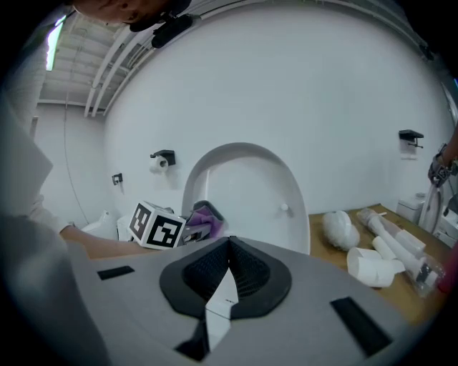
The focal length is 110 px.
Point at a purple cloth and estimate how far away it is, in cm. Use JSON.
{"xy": [202, 215], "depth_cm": 30.1}
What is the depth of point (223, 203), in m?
0.31
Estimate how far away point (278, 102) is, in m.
0.44
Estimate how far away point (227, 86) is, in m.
0.51
